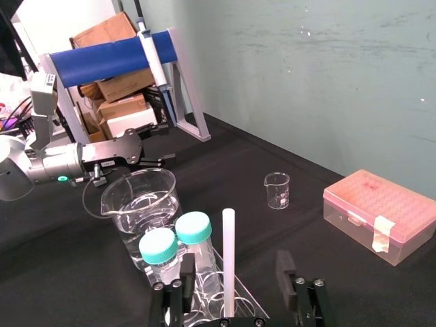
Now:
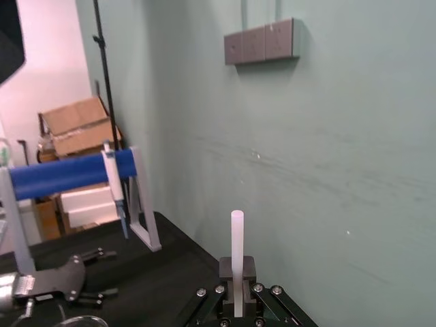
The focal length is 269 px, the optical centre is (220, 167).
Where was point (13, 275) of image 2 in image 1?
[76, 144]
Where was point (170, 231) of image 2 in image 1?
[217, 125]
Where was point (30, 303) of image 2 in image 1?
[96, 167]
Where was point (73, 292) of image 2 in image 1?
[133, 157]
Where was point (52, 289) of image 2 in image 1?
[113, 155]
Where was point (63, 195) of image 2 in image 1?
[109, 121]
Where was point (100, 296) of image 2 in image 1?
[159, 160]
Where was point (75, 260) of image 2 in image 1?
[130, 133]
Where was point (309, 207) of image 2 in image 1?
[372, 81]
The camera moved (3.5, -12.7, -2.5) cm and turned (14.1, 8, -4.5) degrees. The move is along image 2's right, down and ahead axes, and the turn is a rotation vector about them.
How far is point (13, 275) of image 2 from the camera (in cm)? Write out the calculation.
Match in image 1: (76, 144)
Lens distortion: small
Corrected for the turn = (76, 144) rotated by (-14.1, -8, 4.5) degrees = (22, 198)
Disparity in y = 198 - 275 = -77 px
Pixels from centre = 198 - 167 = 31 px
Depth = (focal length * move down - pixels from centre * move ahead) / disparity = (269 * (-12.7) - 31 * (-2.5)) / (-77) = (-3416.3 - (-77.5)) / (-77) = -3338.8 / (-77) = 43.4 cm
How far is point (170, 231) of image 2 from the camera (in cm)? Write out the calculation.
Match in image 1: (217, 125)
Lens distortion: small
Corrected for the turn = (217, 125) rotated by (-14.1, -8, 4.5) degrees = (180, 190)
Disparity in y = 190 - 231 = -41 px
Pixels from centre = 190 - 167 = 23 px
Depth = (focal length * move down - pixels from centre * move ahead) / disparity = (269 * (-12.7) - 23 * (-2.5)) / (-41) = (-3416.3 - (-57.5)) / (-41) = -3358.8 / (-41) = 81.9 cm
